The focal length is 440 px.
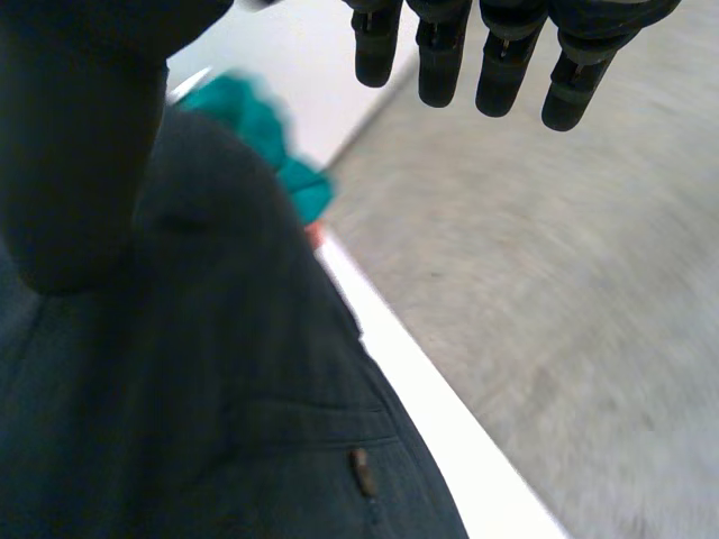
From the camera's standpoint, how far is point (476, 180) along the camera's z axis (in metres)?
0.743

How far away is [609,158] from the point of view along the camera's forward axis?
628 millimetres

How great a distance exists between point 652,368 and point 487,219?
308 mm

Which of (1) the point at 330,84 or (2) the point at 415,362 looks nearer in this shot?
(2) the point at 415,362

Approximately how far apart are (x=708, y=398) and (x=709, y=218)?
0.217m

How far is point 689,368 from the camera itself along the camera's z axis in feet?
1.696

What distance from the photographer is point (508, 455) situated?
1.987 feet

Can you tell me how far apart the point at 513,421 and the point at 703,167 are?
413mm

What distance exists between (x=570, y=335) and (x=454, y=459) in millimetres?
251

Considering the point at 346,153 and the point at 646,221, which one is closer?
the point at 646,221

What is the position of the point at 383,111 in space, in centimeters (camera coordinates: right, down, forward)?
(5.7, -31.6, 90.6)

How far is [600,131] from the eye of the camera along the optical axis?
645 mm

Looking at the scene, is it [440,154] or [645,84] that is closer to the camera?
[645,84]

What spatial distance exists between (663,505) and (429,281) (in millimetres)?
416

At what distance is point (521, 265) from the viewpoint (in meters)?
0.663

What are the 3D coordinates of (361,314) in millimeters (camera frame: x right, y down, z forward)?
(8, 71, 641)

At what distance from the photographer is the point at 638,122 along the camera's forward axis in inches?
24.31

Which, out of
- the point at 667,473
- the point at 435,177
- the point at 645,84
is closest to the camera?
the point at 667,473

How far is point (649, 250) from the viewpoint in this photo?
57.1cm

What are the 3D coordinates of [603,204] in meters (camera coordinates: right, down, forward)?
(0.349, -0.086, 0.618)

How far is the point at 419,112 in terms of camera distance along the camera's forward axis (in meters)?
0.852

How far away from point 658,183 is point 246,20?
637mm

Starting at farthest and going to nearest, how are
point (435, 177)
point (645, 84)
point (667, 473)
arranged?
1. point (435, 177)
2. point (645, 84)
3. point (667, 473)
